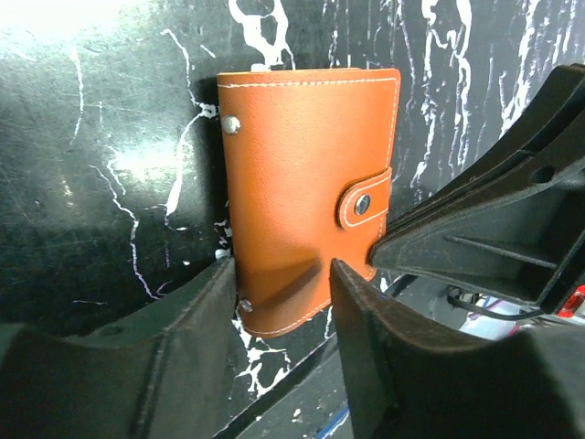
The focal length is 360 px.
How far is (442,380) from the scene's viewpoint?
50 mm

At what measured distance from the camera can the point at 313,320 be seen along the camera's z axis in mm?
206

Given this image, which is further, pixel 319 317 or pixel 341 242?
pixel 319 317

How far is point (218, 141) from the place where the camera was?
13.3 centimetres

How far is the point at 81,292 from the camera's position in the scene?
0.113m

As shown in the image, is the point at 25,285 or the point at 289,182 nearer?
the point at 25,285

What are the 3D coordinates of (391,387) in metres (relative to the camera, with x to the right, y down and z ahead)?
(0.020, 0.031, 0.067)

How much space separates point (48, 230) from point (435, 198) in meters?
0.157

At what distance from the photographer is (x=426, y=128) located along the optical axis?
0.236 m

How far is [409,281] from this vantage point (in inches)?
11.63

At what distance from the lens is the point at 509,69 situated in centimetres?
31.1

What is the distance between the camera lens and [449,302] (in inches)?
14.23

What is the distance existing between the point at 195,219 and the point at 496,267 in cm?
14.7

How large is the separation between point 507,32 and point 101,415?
0.362 metres

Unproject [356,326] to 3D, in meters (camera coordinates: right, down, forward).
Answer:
(0.019, 0.028, 0.096)

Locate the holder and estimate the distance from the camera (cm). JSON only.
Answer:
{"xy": [302, 174], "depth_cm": 13.2}

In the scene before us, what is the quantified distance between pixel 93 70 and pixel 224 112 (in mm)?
40

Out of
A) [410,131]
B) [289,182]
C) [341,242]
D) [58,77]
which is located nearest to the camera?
[58,77]
